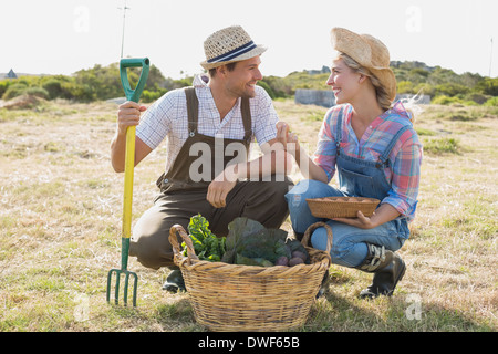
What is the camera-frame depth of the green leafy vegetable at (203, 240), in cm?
253.9
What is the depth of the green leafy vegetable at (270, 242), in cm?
244.5
